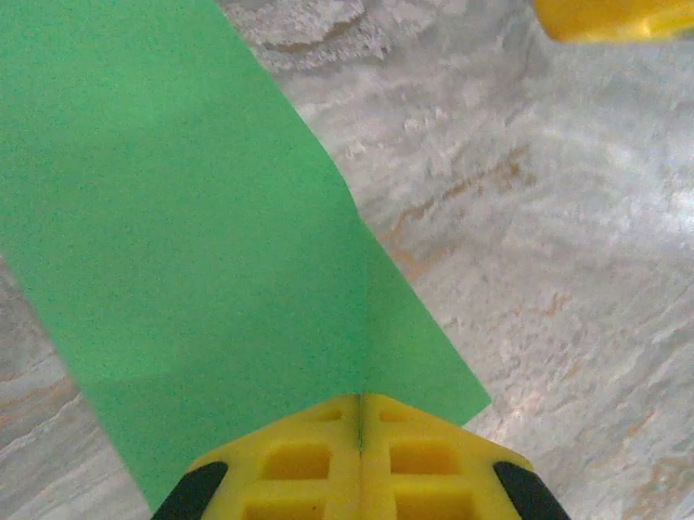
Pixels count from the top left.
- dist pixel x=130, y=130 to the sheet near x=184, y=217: 0.03 metres
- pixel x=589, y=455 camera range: 0.14 metres
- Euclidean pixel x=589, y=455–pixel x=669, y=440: 0.03 metres
